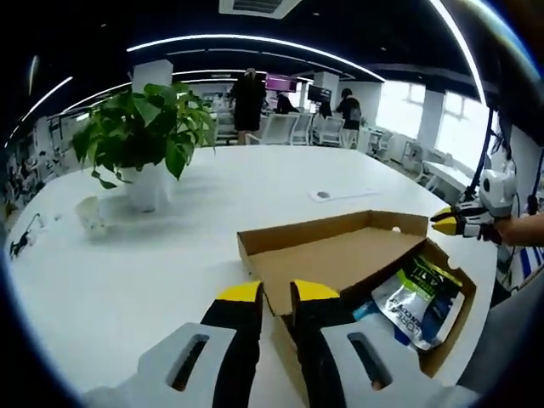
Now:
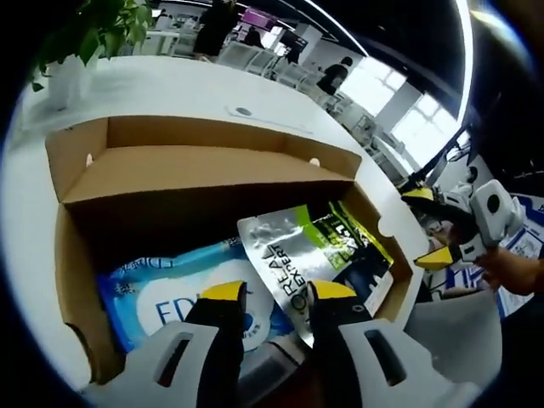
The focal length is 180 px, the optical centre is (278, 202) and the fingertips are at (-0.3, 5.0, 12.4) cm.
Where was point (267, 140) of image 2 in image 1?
[357, 222]
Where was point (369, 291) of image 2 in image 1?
[448, 310]
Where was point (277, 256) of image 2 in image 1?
[394, 304]
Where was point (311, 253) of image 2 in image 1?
[411, 297]
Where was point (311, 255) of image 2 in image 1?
[411, 298]
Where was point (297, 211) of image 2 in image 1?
[398, 274]
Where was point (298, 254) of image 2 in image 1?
[405, 300]
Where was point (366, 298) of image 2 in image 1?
[447, 314]
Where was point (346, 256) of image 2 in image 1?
[431, 292]
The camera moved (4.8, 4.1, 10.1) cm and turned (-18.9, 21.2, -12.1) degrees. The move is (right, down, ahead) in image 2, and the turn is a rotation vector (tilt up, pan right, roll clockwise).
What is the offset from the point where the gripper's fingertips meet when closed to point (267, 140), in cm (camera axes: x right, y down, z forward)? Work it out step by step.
In image 1: (357, 222)
Lens distortion: too large to triangulate
Depth by eye ≈ 29.4 cm
Right of the camera ≈ -1.9 cm
Down from the camera ≈ -10.5 cm
Offset = (right, down, depth) - fingertips = (-1.9, -10.5, 29.4) - (-0.3, 5.0, 12.4) = (-1.6, -15.5, 17.0) cm
Between the fingers? no
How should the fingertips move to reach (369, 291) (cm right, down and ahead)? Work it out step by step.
In image 1: (448, 310)
Lens distortion: too large to triangulate
Depth by eye ≈ 14.7 cm
Right of the camera ≈ 9.1 cm
Down from the camera ≈ 8.8 cm
Offset = (right, down, depth) - fingertips = (9.1, 8.8, 14.7) - (-0.3, 5.0, 12.4) = (9.4, 3.8, 2.3) cm
Between the fingers? no
